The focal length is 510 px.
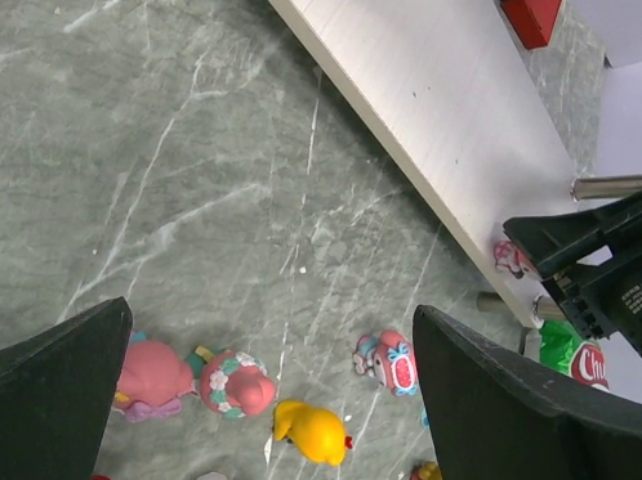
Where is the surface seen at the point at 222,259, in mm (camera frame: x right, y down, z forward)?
(-70, 14, 352)

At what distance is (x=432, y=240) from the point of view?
1.723 feet

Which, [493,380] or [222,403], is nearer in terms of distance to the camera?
[493,380]

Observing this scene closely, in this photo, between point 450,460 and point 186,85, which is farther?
point 186,85

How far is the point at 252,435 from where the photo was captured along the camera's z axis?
1.214ft

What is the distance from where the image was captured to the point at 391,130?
0.374 m

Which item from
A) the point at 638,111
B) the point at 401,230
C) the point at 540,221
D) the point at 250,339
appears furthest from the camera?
the point at 638,111

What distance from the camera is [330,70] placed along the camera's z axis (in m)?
0.339

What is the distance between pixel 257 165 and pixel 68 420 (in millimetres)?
282

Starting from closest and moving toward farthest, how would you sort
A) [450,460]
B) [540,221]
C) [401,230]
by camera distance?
1. [450,460]
2. [540,221]
3. [401,230]

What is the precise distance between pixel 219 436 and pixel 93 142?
0.217 metres

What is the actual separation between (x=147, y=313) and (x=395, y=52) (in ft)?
0.836

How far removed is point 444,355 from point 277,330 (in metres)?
0.278

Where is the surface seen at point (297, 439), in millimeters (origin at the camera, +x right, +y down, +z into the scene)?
(-18, 145, 361)

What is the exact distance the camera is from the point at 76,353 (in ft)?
0.362

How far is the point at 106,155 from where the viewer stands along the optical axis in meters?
0.294

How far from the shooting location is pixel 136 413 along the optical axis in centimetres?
25.3

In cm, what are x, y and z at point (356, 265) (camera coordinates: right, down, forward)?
(3.0, 2.3, 44.6)

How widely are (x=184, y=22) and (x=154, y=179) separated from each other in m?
0.107

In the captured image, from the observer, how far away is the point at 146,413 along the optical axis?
256 millimetres

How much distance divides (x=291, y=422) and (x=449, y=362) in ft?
0.928

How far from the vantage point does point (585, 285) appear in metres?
0.378

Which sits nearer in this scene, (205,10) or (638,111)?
(205,10)
